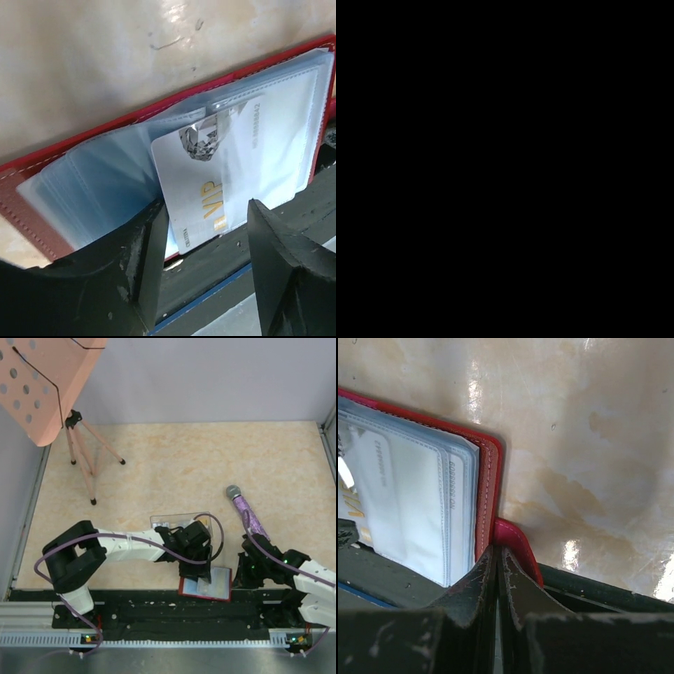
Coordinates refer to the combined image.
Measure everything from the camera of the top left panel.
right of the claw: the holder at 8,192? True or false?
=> false
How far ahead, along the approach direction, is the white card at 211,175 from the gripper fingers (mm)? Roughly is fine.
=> The axial distance from the jaws to the white card at 211,175 is 9 mm.
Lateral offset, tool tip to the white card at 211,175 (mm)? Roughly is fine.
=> Relative to the jaws, the side-to-side position of the white card at 211,175 is 3 mm to the right.
